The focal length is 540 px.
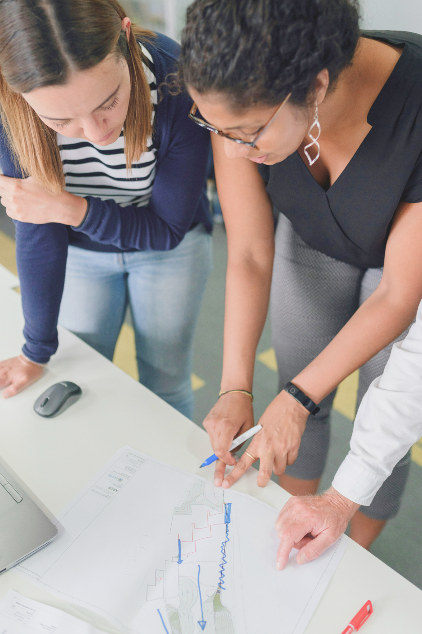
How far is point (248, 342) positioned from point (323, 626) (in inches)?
20.0

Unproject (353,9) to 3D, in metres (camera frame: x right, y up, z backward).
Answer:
(0.19, 0.40, -0.70)

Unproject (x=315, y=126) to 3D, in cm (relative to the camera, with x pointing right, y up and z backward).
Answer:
(17, 30, -86)

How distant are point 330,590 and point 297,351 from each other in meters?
0.57

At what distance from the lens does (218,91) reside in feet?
2.21

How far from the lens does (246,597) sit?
2.37 feet

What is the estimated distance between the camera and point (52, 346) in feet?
3.54

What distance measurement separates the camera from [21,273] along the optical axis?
42.0 inches

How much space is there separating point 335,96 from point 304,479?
890 mm

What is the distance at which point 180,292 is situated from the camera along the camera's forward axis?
128 centimetres

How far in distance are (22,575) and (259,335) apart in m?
0.60

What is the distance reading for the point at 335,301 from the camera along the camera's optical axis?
45.4 inches

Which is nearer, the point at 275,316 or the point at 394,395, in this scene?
the point at 394,395

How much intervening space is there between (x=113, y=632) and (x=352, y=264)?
768mm

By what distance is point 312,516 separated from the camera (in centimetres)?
78

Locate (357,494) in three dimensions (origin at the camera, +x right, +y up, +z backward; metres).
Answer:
(0.22, -0.26, -0.82)

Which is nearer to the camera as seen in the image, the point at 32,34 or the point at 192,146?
the point at 32,34

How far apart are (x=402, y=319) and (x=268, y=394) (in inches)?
46.0

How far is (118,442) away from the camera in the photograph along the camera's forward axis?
94cm

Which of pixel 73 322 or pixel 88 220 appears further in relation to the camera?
pixel 73 322

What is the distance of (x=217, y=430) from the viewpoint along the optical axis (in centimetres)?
93

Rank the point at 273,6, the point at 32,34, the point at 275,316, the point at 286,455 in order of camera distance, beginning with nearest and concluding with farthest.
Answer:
the point at 273,6 < the point at 32,34 < the point at 286,455 < the point at 275,316

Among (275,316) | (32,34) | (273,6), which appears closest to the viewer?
(273,6)
